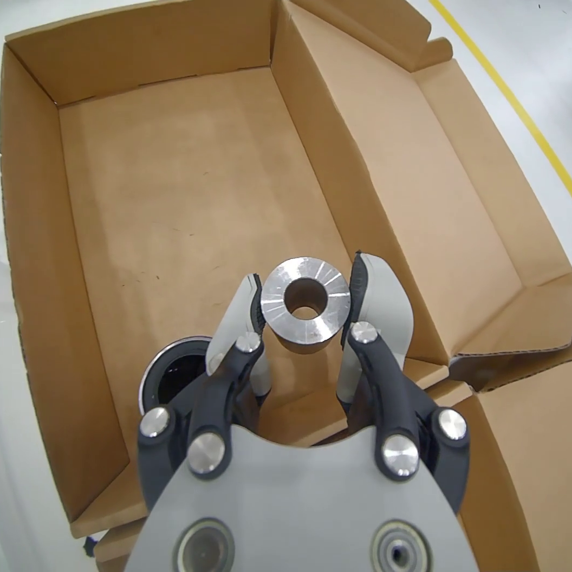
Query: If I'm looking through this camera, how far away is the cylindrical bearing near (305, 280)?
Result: 11.7 cm
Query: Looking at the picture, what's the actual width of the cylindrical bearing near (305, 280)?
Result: 3.9 cm
